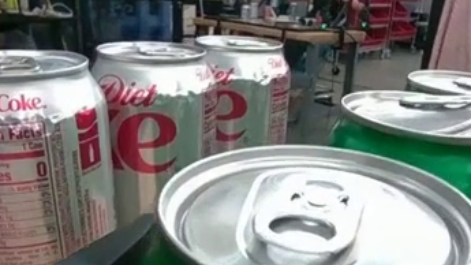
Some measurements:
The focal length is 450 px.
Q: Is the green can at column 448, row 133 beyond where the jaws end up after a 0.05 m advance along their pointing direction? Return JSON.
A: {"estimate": false}
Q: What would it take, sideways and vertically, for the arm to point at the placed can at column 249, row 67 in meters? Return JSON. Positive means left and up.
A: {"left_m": 0.02, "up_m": 0.02}
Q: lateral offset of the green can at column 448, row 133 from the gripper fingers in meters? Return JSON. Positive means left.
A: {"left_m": -0.04}
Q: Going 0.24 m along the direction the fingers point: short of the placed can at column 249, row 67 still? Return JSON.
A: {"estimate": false}
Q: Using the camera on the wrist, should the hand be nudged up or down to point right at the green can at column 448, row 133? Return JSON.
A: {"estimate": "up"}
